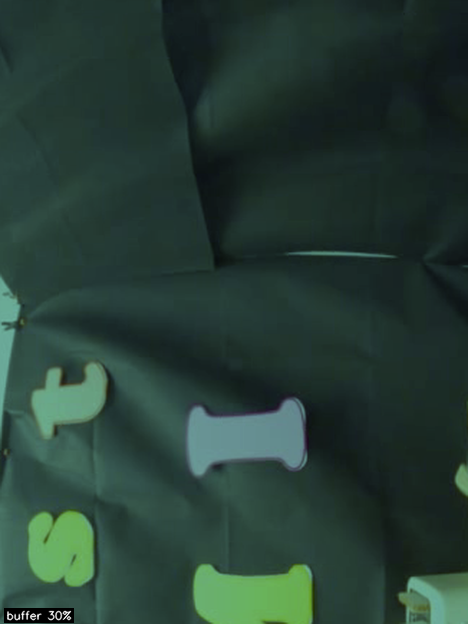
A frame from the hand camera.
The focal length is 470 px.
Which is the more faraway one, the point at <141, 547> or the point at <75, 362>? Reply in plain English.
The point at <75, 362> sits farther back.

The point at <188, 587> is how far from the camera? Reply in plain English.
Depth: 90.9 cm.

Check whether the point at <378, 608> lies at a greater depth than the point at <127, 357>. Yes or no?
no

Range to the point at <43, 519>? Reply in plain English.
Approximately 109.8 cm.

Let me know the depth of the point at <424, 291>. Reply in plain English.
105.7 cm.

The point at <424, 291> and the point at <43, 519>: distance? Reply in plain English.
~127.5 cm

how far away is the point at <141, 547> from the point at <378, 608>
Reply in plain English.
My estimate is 65.0 cm.

